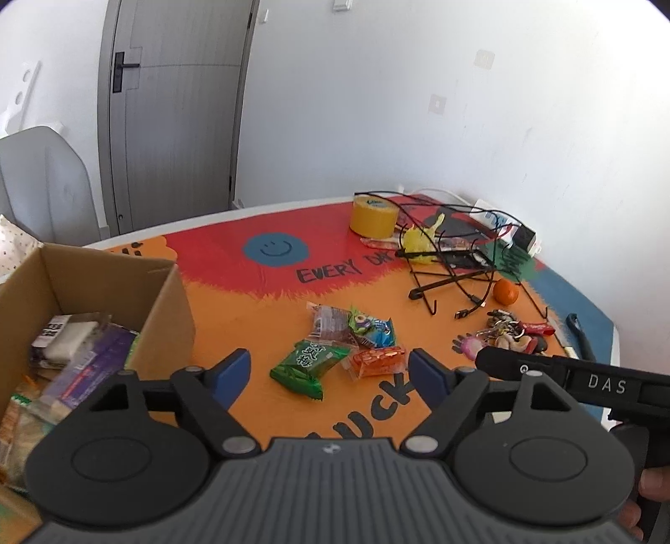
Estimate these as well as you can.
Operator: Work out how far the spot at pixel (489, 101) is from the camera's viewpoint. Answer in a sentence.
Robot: The estimated depth of the spot at pixel (489, 101) from the camera is 24.6in.
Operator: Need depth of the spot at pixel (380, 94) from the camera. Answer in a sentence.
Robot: The camera sees the spot at pixel (380, 94) at a depth of 35.0in.
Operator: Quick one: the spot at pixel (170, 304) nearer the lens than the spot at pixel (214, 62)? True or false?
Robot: True.
